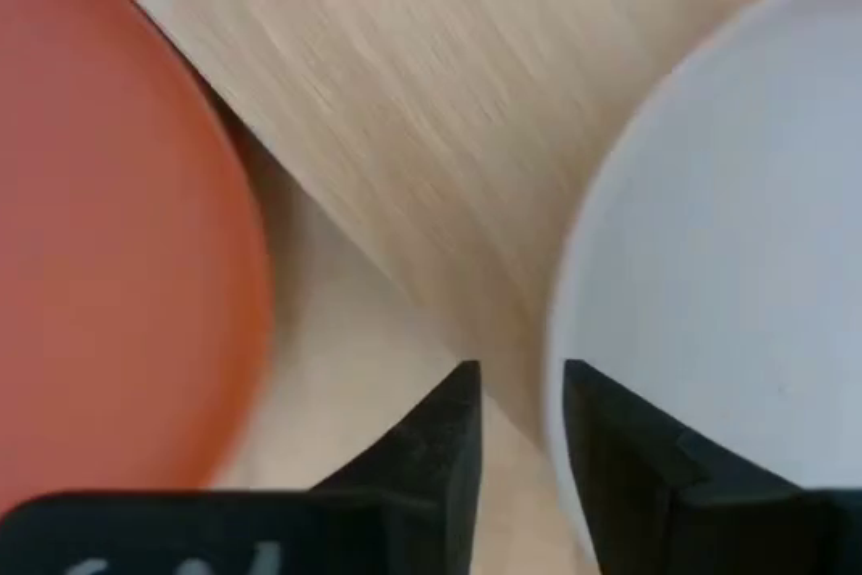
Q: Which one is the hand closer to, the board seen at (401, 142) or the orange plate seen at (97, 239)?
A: board
